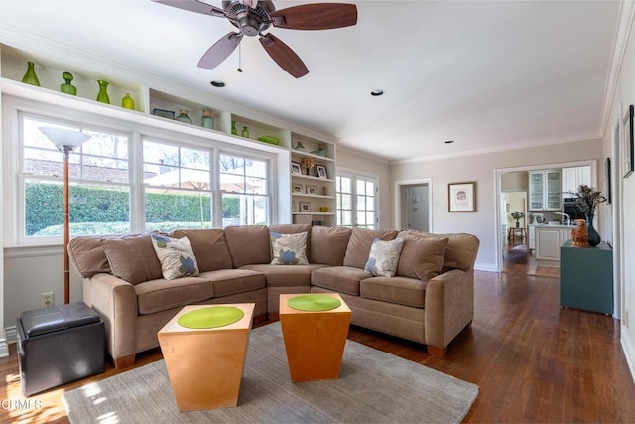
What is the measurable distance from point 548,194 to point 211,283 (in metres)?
8.35

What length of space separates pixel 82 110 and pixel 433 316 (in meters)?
3.56

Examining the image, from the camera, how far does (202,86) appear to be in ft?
10.2

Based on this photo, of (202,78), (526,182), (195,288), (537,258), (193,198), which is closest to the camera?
(195,288)

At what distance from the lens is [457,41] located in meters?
2.23

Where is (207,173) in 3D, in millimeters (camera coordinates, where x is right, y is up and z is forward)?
(-1405, 496, 3756)

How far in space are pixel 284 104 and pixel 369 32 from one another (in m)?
1.67

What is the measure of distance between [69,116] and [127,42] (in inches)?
38.8

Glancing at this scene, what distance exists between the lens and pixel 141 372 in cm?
197

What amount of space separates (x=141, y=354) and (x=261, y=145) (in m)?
2.77

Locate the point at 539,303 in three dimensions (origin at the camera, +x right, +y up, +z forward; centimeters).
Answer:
(265, -109, 350)

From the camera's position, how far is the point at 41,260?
254cm

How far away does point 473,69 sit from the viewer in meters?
2.64

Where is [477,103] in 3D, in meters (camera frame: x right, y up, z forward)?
(1.88, 1.27, 3.44)

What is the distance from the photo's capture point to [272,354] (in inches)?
87.2

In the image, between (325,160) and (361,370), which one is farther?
(325,160)

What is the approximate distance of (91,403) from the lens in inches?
64.9

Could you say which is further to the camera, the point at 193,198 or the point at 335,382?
the point at 193,198

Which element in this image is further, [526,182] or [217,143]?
[526,182]

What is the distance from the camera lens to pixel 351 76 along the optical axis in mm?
2820

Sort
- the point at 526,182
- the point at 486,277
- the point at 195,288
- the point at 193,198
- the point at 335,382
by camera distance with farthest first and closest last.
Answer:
the point at 526,182 > the point at 486,277 > the point at 193,198 > the point at 195,288 > the point at 335,382

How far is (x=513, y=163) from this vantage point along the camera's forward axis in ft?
17.6

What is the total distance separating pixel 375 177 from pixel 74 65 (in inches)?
207
